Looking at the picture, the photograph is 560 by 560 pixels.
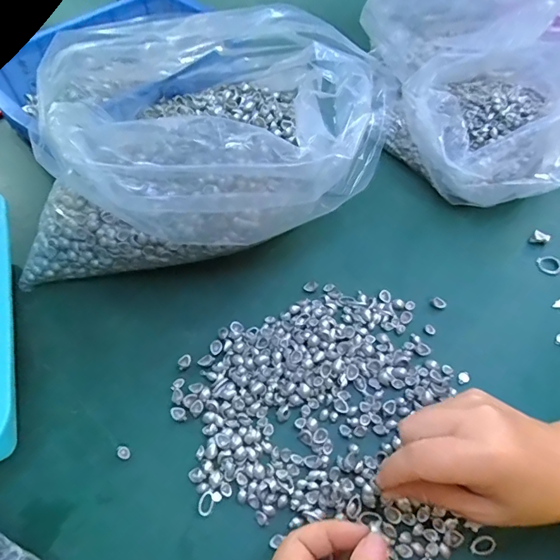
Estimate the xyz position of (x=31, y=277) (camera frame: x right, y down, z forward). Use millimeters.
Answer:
(-241, -2, 421)

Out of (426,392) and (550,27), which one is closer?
(426,392)

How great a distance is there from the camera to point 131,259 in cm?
40.7

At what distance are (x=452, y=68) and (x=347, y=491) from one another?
45.3cm

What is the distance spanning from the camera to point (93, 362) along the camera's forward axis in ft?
1.253

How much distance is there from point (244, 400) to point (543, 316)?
27.7 centimetres

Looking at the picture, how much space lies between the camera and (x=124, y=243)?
15.57 inches

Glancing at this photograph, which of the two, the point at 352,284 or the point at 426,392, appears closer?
the point at 426,392

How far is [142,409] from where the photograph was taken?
35.4cm

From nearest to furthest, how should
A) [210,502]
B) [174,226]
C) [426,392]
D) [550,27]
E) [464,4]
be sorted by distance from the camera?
[210,502], [426,392], [174,226], [550,27], [464,4]

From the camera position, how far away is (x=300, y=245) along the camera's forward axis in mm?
441

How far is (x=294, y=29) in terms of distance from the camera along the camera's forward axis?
0.386 m

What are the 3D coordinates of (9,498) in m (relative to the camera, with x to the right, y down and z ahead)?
(-0.196, 0.159, 0.317)

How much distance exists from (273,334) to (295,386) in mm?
53

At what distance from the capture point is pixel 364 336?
0.383 meters

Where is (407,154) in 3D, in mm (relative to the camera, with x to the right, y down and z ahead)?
(150, -148, 506)

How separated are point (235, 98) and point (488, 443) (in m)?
0.351

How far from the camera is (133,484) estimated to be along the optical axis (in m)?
0.325

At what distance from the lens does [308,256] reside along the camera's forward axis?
43.5 centimetres

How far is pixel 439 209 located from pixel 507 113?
0.116 meters

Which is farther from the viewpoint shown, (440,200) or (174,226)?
(440,200)

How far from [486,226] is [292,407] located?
0.911ft

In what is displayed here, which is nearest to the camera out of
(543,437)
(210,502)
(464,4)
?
(543,437)
